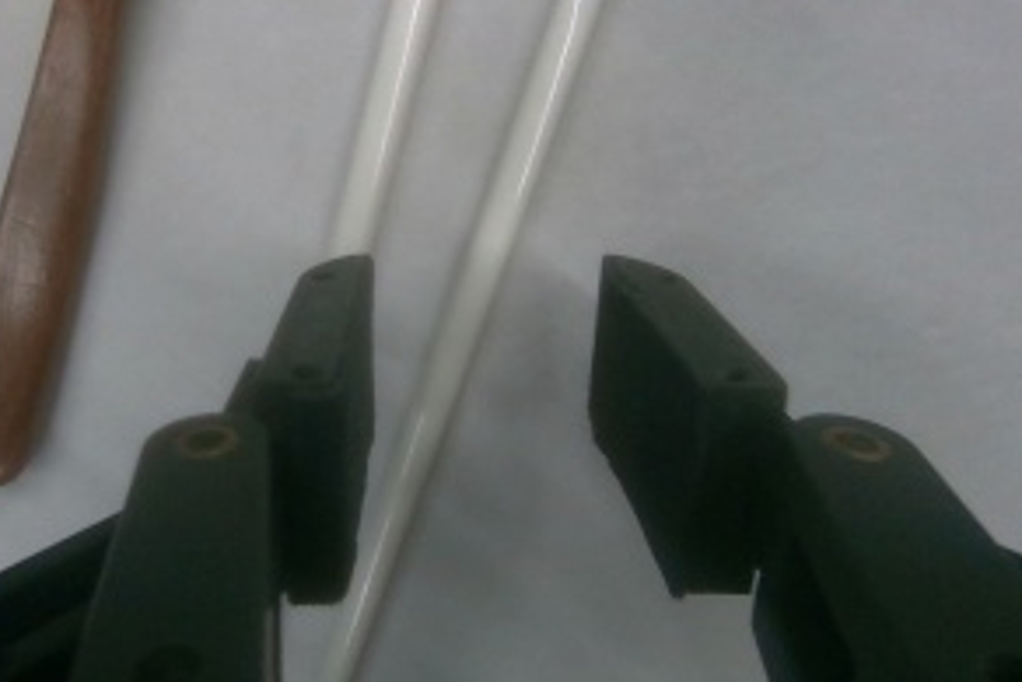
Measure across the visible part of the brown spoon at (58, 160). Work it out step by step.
True size ≈ 1.2 cm
Opposite edges: (20, 150), (101, 173)
Apparent size = √((101 - 20)² + (173 - 150)²) = 84 px
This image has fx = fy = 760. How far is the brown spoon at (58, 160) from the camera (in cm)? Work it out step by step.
Distance from the camera = focal length × true size / apparent size = 760 × 1.2 / 84 = 10.9 cm
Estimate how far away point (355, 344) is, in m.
0.083
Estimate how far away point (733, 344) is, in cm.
7.6
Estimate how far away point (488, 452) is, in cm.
12.4
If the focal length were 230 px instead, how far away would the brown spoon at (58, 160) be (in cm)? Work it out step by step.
Distance from the camera = focal length × true size / apparent size = 230 × 1.2 / 84 = 3.3 cm
